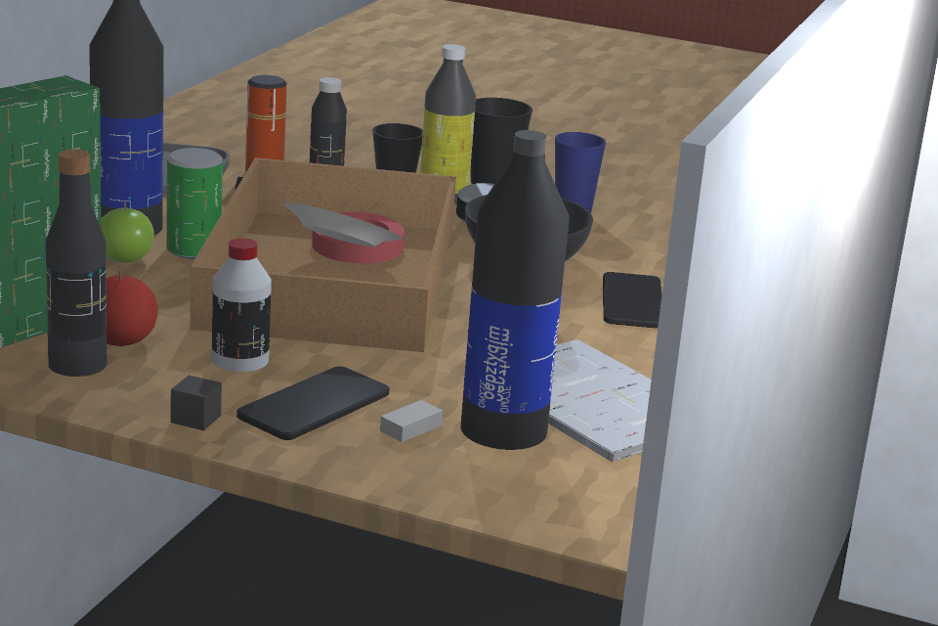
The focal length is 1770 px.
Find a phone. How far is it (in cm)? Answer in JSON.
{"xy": [313, 403], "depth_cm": 178.9}
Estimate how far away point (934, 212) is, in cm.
274.4
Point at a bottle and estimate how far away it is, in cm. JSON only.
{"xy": [241, 310], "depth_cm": 183.5}
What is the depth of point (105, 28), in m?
2.098
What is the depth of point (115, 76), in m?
2.099
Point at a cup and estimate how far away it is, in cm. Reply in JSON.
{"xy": [578, 166], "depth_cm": 231.0}
